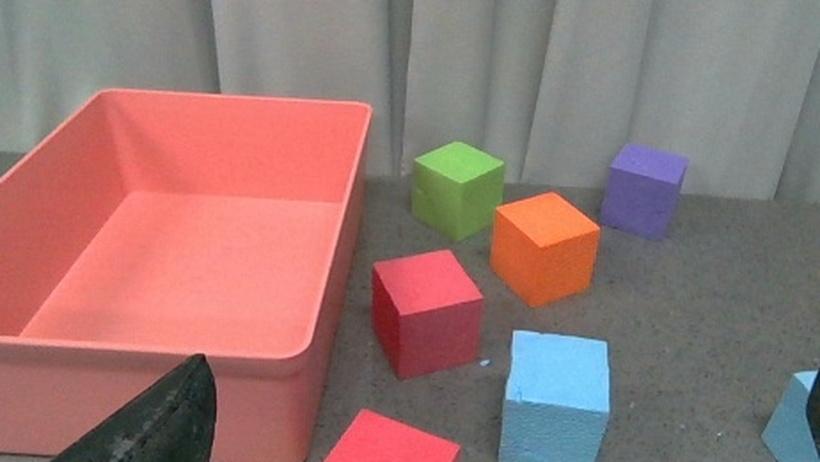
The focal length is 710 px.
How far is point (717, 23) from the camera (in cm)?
65.3
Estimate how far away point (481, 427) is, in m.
0.464
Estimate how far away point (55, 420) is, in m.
0.402
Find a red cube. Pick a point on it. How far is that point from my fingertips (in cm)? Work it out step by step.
Where the fingertips would meet: at (502, 403), depth ≈ 10.2 cm
Red cube: at (425, 297), depth ≈ 47.5 cm
Forward = object depth − fingertip depth = 47.5 − 10.2 = 37.3 cm
Right of the fingertips ≈ -1.9 cm
Down from the fingertips ≈ 0.8 cm
Total distance = √(forward² + right² + down²) = √(37.3² + (-1.9)² + 0.8²) = 37.4 cm
